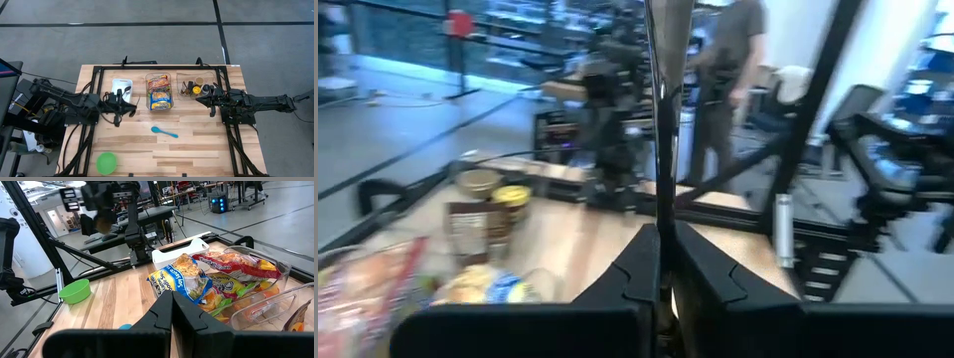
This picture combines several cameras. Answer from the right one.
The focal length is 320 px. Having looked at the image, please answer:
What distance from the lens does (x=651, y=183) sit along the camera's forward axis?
0.82 m

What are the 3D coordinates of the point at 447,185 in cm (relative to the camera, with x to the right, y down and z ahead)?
(-41.9, 0.7, 70.3)

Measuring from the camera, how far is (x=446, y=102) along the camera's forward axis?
423.3cm

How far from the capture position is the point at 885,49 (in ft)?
9.83

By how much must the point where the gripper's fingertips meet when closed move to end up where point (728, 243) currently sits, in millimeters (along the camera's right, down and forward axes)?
(184, 111, 579)

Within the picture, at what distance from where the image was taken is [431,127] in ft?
11.16

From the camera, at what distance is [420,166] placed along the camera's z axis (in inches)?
103.19

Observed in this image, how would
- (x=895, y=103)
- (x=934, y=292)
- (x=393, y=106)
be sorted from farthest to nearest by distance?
(x=393, y=106) > (x=895, y=103) > (x=934, y=292)

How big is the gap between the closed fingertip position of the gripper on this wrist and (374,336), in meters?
0.26

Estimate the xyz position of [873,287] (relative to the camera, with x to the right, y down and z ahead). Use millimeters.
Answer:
(1554, 693, 2109)

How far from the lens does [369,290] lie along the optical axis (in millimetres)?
267

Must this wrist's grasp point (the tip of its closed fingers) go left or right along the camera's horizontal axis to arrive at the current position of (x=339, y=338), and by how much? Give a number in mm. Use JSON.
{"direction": "left", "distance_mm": 233}

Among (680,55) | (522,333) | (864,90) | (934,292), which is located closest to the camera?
(522,333)

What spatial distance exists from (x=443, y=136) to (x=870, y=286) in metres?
3.87

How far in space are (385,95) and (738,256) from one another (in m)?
4.90

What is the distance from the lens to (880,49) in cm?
300.4

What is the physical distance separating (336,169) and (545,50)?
2780 millimetres

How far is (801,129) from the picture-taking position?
2.053 feet

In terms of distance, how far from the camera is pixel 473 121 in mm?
3796

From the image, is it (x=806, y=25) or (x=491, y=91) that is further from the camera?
(x=491, y=91)

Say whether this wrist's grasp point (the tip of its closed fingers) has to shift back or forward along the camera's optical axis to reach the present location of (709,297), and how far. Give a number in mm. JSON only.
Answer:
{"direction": "back", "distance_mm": 46}

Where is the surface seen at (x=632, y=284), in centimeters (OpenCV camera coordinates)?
(-0.1, 2.1, 6.5)

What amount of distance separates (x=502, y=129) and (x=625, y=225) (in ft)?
11.36

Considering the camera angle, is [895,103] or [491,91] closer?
[895,103]

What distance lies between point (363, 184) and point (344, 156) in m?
2.70

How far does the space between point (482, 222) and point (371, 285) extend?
175 millimetres

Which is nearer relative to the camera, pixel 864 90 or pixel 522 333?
pixel 522 333
